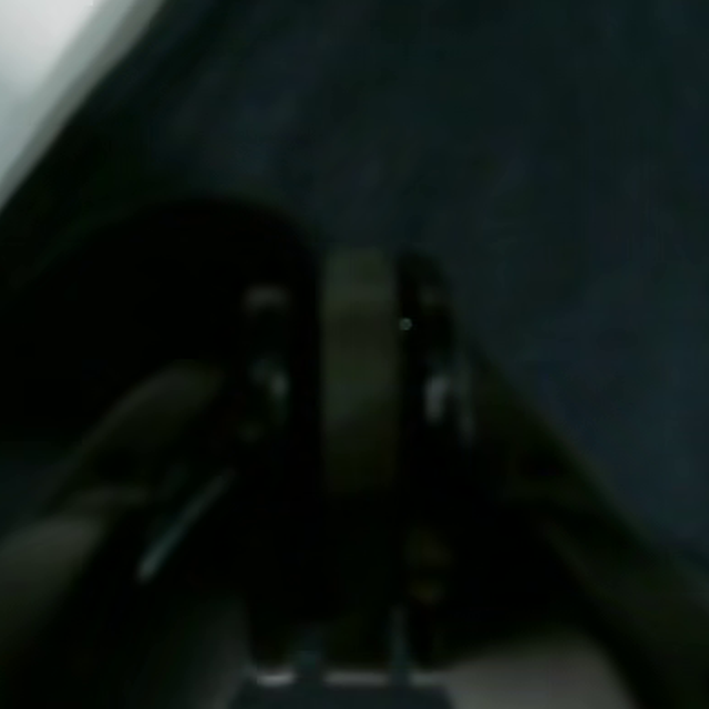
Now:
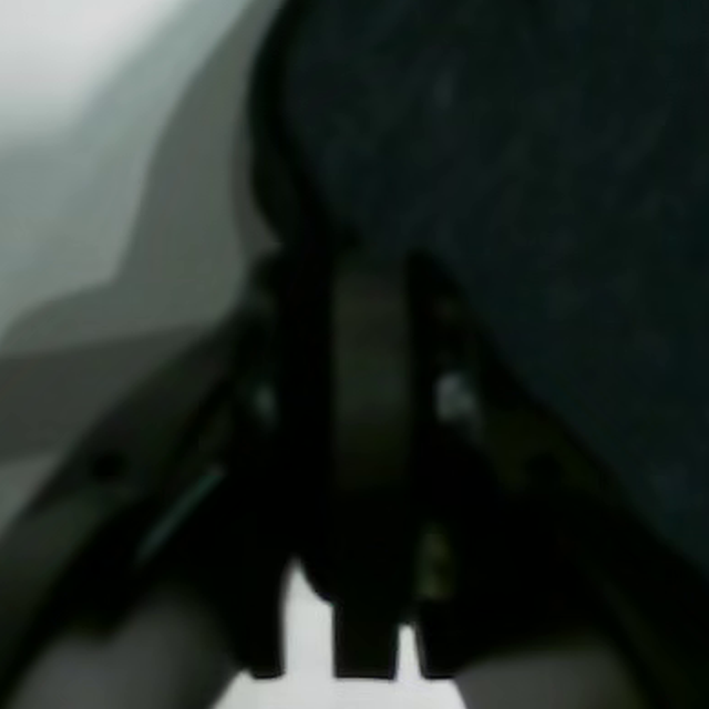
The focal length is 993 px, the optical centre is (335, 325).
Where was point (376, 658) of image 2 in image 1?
on the gripper
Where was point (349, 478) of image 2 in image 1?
on the gripper
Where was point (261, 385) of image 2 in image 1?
on the gripper
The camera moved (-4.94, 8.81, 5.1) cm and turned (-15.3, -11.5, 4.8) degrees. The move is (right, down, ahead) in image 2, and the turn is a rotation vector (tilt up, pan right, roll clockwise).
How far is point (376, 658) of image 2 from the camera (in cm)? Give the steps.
Same point in image 1: it moves with the camera, so can't triangulate
Depth: about 10.0 cm
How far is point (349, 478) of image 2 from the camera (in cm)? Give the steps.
Same point in image 1: it moves with the camera, so can't triangulate
Depth: about 9.5 cm
